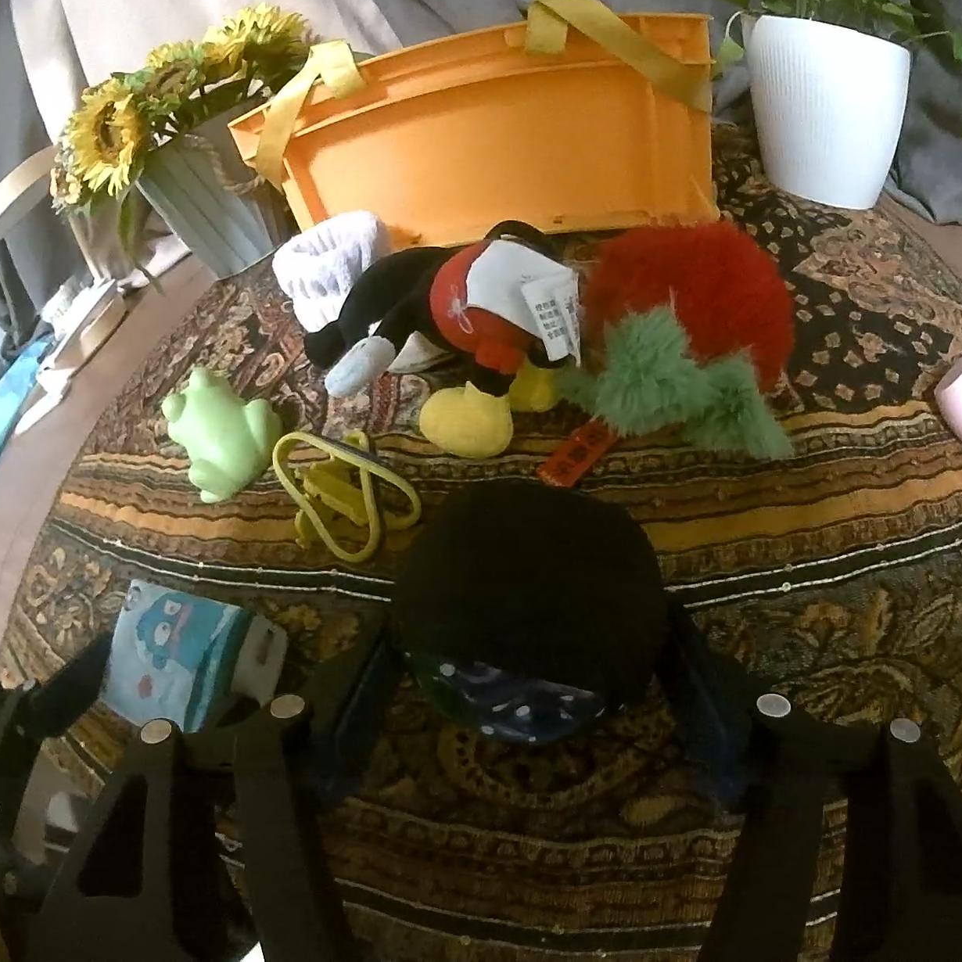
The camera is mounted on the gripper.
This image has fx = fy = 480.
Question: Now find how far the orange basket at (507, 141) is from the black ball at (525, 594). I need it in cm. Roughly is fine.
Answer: 26 centimetres

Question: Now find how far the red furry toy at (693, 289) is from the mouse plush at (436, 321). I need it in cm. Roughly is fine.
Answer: 8 centimetres

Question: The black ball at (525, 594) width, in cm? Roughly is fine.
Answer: 5 centimetres

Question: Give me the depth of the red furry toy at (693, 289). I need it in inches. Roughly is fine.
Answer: 5 inches

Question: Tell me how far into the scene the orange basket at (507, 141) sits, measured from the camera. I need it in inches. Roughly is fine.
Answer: 9 inches

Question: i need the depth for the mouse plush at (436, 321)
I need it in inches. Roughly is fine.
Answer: 6 inches

